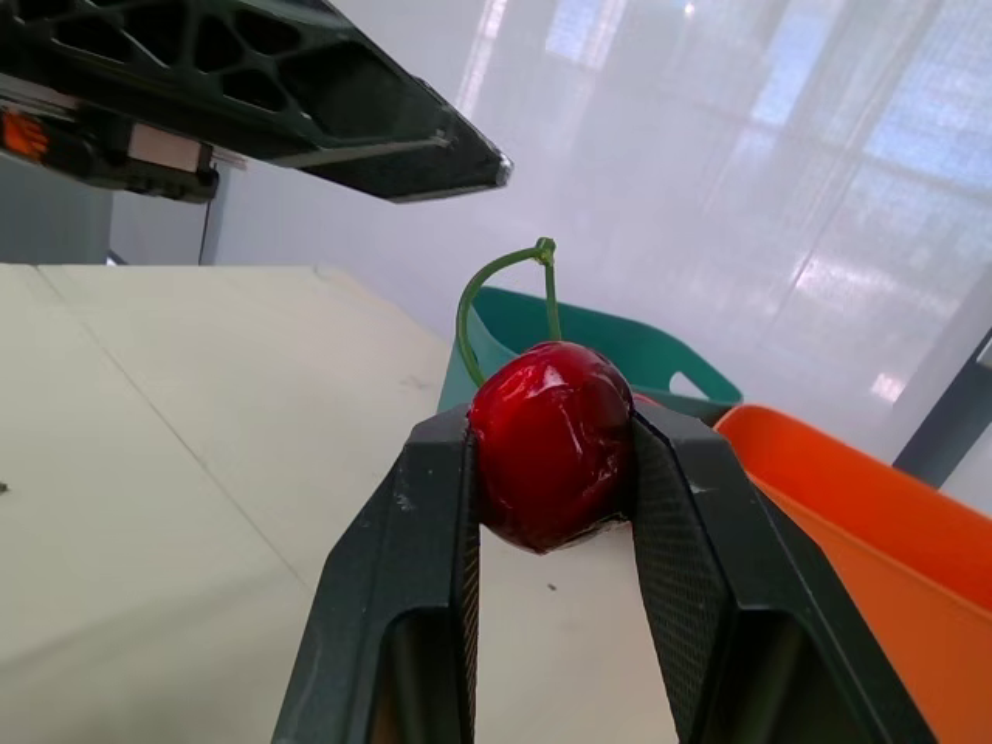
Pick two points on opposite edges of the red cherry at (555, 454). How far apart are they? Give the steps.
Physical size ~ 2.9 cm
Edge pixels: (542, 344), (567, 543)
Size in the image = sqrt((567 - 542)**2 + (543 - 344)**2) = 201 px
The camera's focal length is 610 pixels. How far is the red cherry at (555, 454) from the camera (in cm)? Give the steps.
Depth = focal length * physical size / size in the image = 610 * 2.9 / 201 = 8.8 cm
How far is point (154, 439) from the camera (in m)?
0.450
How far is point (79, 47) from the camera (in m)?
0.090
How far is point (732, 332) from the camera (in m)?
0.728
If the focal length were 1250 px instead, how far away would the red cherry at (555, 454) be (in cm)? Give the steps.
Depth = focal length * physical size / size in the image = 1250 * 2.9 / 201 = 18.0 cm
